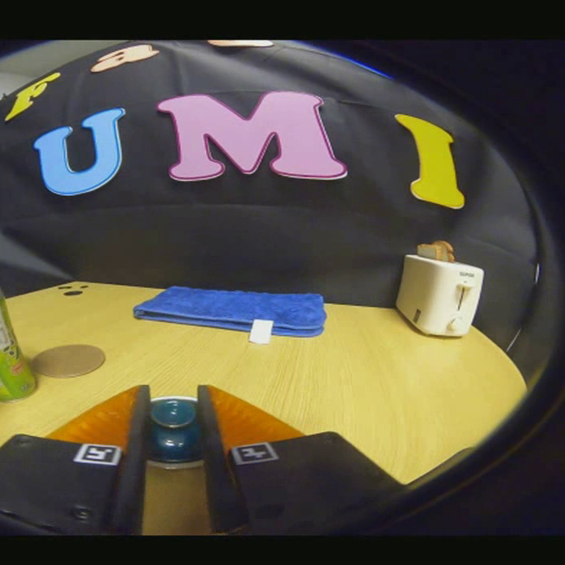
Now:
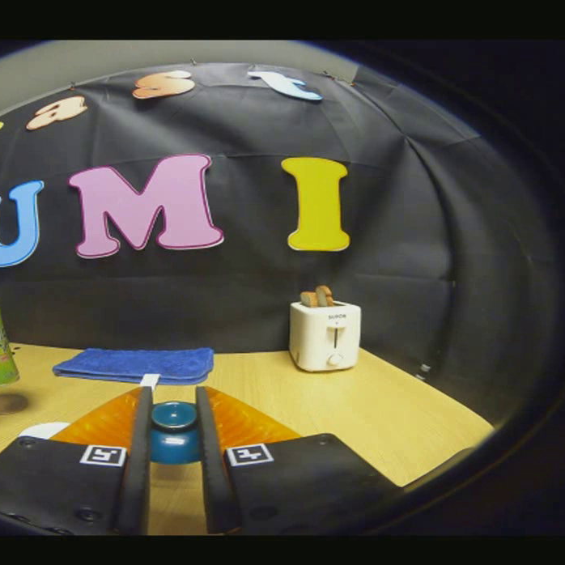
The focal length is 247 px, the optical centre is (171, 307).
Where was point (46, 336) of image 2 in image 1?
[124, 271]
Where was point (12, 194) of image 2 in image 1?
[86, 123]
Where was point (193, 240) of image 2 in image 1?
[313, 170]
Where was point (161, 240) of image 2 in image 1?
[275, 166]
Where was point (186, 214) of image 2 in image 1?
[304, 144]
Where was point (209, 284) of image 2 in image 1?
[326, 223]
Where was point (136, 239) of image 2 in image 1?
[245, 162]
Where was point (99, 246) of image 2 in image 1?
[198, 168]
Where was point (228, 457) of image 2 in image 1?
on the gripper
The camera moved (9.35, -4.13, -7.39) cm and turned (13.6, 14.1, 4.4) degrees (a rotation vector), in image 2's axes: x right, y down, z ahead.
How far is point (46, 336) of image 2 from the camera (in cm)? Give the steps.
Same point in image 1: (124, 271)
Lens distortion: too large to triangulate
Depth by eye: about 63.3 cm
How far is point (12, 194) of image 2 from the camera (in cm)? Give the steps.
Same point in image 1: (86, 123)
Lens distortion: too large to triangulate
Depth by eye: about 50.1 cm
